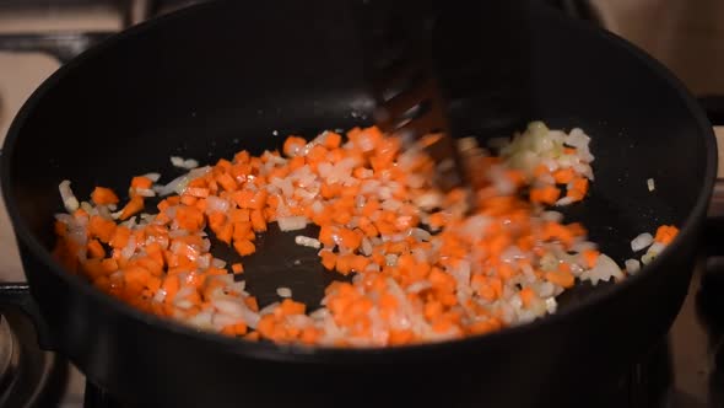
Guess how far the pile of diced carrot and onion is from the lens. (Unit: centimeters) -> 60.3
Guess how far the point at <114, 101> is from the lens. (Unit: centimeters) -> 63.0
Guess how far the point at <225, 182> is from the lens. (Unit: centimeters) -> 62.5
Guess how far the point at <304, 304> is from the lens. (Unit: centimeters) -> 57.9
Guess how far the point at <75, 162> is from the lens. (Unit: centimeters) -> 62.0
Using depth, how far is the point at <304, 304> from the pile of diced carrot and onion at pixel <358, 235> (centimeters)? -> 4.0
